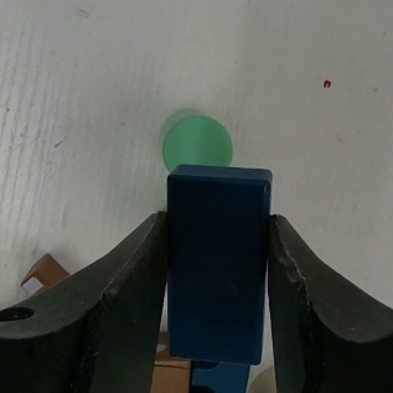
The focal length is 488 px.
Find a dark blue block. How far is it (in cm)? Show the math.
Position in the image: (218, 275)
Opposite edges: (214, 361), (219, 167)
Apparent span = √((219 - 214)² + (361 - 167)²) = 194 px
Real span ≈ 6.1 cm
Depth = focal length · real span / apparent span = 488 · 6.1 / 194 = 15.3 cm
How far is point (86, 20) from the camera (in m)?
0.240
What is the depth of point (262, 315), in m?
0.146
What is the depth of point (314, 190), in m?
0.273
